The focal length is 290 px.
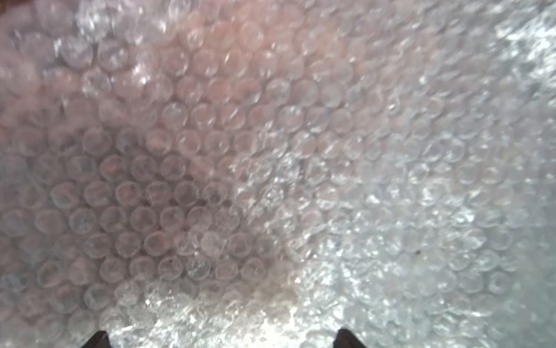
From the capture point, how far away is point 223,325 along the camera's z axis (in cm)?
11.7

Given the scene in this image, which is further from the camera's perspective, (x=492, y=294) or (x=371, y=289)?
(x=492, y=294)

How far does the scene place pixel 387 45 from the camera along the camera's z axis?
136 mm

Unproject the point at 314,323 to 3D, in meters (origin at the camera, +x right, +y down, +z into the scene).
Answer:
(0.015, 0.061, 0.131)

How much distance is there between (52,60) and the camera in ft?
0.30

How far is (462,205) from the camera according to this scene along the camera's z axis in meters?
0.15

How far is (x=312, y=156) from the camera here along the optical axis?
12.7cm

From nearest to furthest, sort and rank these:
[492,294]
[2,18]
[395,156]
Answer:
[2,18] → [395,156] → [492,294]

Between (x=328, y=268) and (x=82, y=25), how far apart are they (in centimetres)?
13.3

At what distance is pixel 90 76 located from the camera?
97 millimetres

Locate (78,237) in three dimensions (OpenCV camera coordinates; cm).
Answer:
(-7.5, 2.2, 9.7)

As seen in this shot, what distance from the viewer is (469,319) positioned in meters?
0.16

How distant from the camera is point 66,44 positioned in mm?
93

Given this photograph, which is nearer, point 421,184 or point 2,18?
point 2,18

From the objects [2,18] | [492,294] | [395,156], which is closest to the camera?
[2,18]

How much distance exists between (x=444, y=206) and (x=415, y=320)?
5.1 cm

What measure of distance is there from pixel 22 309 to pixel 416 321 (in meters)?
0.17

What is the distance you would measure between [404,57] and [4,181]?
0.17 meters

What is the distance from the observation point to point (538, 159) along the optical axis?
16.5 centimetres

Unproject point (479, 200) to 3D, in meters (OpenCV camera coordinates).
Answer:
(0.089, 0.012, 0.154)

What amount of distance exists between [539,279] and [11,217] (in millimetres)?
239

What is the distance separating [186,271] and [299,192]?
55 mm
